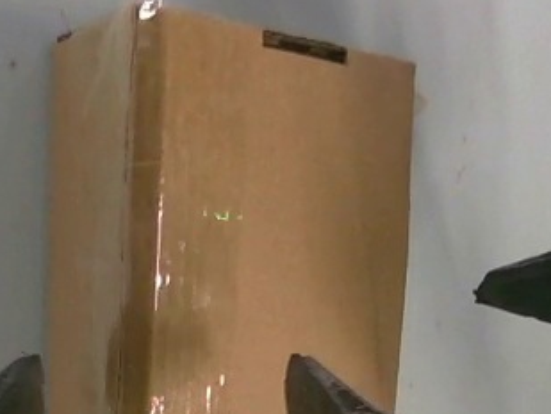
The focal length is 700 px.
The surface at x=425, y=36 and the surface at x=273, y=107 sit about 4.9 inches from each other.
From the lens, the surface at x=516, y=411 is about 13.8 inches away.
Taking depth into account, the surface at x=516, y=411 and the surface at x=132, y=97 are 10.7 inches apart.
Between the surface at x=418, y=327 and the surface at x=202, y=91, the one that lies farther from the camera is the surface at x=418, y=327.
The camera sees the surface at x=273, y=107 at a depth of 7.0 inches.
